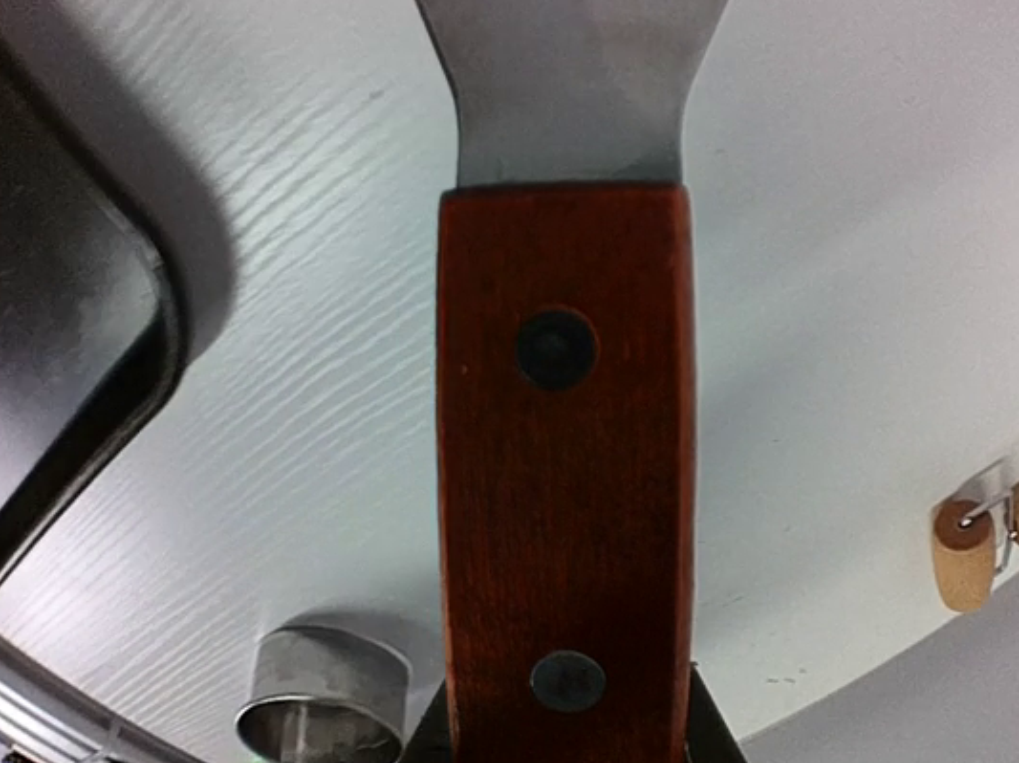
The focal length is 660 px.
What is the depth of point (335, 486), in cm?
19.9
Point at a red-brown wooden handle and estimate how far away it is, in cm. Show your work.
Pixel: (564, 482)
Endpoints: (440, 503), (691, 503)
Apparent size = 691 - 440 = 251 px
True size ≈ 2.2 cm
Distance from the camera = focal length * true size / apparent size = 660 * 2.2 / 251 = 5.8 cm
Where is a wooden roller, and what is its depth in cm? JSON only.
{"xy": [962, 549], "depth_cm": 23.0}
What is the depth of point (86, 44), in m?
0.122
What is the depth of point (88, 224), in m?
0.145
